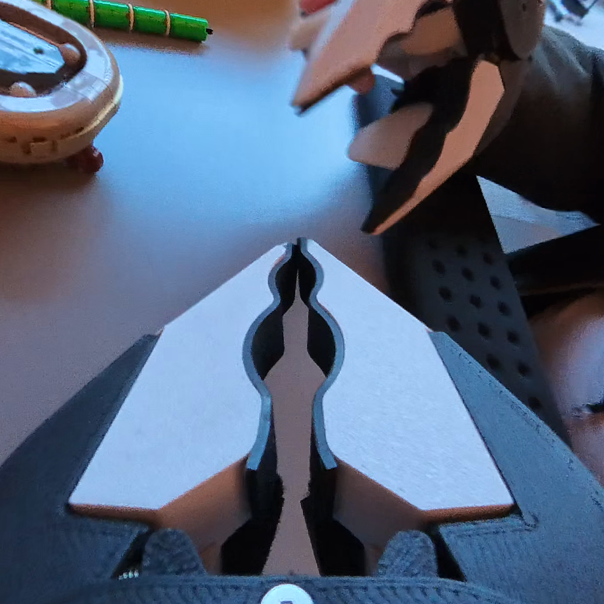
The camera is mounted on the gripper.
The point at (525, 461) sits 0.07m from the camera.
The camera is separated from the point at (236, 601) by 0.05m.
Subtracting the depth of the point at (31, 92) from that of the point at (331, 222) gives 0.11m.
